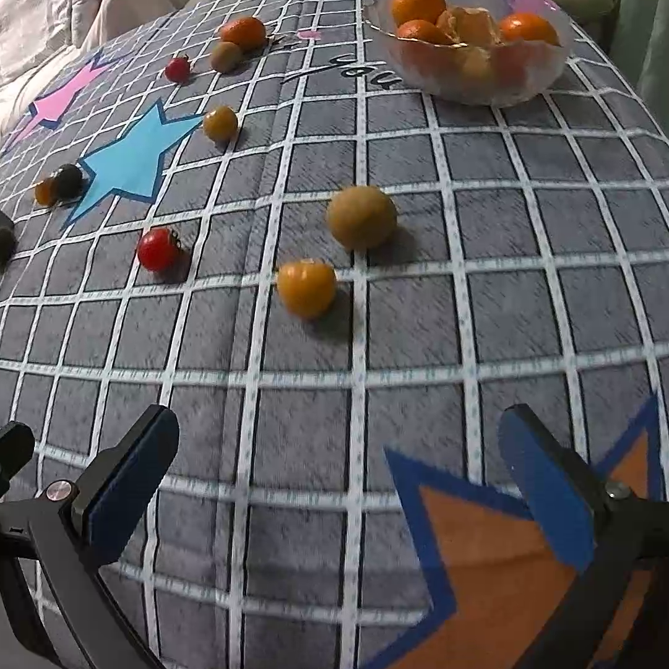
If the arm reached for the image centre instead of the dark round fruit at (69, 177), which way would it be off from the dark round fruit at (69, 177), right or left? Right
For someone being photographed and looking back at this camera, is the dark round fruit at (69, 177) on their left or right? Right
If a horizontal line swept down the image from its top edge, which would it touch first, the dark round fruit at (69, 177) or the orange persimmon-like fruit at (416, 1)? The orange persimmon-like fruit
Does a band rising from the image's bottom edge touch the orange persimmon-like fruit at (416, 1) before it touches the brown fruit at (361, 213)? No
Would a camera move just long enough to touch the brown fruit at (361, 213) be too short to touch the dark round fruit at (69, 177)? Yes
